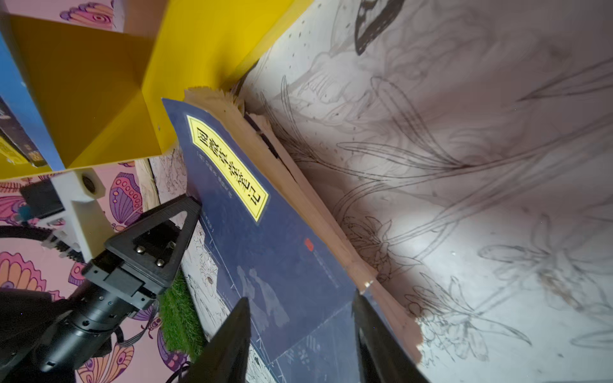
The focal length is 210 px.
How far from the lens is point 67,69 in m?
0.310

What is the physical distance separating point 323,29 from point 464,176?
0.361ft

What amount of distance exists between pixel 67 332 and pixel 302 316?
234mm

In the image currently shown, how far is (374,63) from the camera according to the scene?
0.381 feet

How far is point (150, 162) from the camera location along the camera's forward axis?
0.506 meters

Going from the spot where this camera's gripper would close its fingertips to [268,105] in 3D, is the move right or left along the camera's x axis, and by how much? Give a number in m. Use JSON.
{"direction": "left", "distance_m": 0.026}

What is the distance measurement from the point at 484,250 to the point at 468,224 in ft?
0.042

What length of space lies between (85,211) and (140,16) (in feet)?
0.853

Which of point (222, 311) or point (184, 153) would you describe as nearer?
point (184, 153)

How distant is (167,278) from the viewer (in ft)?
0.673

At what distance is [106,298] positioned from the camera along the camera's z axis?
208 mm

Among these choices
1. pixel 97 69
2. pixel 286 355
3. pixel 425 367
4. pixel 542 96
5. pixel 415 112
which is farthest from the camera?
pixel 97 69

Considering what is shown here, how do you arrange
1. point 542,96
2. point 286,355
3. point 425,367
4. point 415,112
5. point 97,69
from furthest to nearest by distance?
1. point 97,69
2. point 286,355
3. point 425,367
4. point 415,112
5. point 542,96

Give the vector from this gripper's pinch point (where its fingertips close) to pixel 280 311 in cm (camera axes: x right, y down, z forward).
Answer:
(-1.4, 3.6, 6.5)

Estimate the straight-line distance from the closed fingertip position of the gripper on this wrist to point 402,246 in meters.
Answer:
0.074

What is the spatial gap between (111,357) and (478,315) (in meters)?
0.851

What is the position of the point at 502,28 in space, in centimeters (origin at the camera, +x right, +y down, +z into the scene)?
(7.7, -5.6, 8.2)

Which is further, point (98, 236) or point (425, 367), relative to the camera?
point (98, 236)

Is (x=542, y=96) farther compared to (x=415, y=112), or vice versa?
(x=415, y=112)

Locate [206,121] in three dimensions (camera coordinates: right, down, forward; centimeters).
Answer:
(-7.0, -4.5, 16.2)

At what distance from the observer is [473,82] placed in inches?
3.59

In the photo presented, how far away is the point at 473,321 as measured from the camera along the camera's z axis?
0.373 ft

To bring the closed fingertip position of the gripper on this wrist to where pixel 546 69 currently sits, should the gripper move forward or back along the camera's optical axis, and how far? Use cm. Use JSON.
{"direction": "back", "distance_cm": 1.7}

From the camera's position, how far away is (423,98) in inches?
4.12

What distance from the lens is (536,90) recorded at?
0.263ft

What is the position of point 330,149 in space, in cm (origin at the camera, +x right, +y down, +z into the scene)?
(2.1, -2.4, 14.9)

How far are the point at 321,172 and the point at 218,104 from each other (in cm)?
9.1
